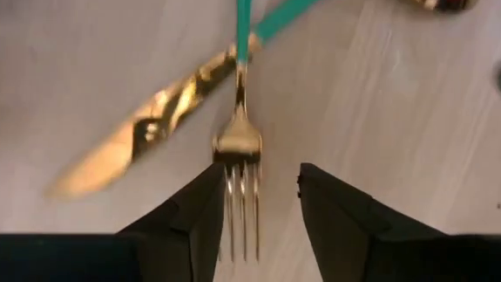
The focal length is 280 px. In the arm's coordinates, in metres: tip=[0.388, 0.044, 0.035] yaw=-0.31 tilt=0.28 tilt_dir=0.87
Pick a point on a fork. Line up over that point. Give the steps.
Fork: pixel (236, 145)
Going straight down, the gripper lands at: (251, 156)
Offset right in the picture: about -0.008 m
Offset up in the picture: about 0.006 m
Picture right, in the arm's axes = (cos(yaw), sin(yaw)) = (cos(-0.31), sin(-0.31)) = (0.952, -0.305)
Picture up, in the arm's axes = (-sin(yaw), cos(yaw)) = (0.305, 0.952)
Move = offset right * picture right + offset up * picture up = -0.008 * (0.952, -0.305) + 0.006 * (0.305, 0.952) = (-0.006, 0.008) m
New position = tip + move = (0.388, 0.044) + (-0.006, 0.008) = (0.382, 0.052) m
Distance to move = sqrt((-0.006)^2 + 0.008^2) = 0.010 m
Lined up before moving (within 0.02 m)? 0.010 < 0.02, so yes
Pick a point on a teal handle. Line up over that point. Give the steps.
Teal handle: pixel (285, 14)
Going straight down, the gripper lands at: (251, 156)
Offset right in the picture: about 0.016 m
Offset up in the picture: about 0.071 m
Picture right, in the arm's axes = (cos(yaw), sin(yaw)) = (cos(-0.31), sin(-0.31)) = (0.952, -0.305)
Picture up, in the arm's axes = (-sin(yaw), cos(yaw)) = (0.305, 0.952)
Move = offset right * picture right + offset up * picture up = 0.016 * (0.952, -0.305) + 0.071 * (0.305, 0.952) = (0.037, 0.063) m
New position = tip + move = (0.388, 0.044) + (0.037, 0.063) = (0.425, 0.107) m
Distance to move = sqrt(0.037^2 + 0.063^2) = 0.073 m
Lined up before moving (within 0.02 m)? 0.073 >= 0.02, so no
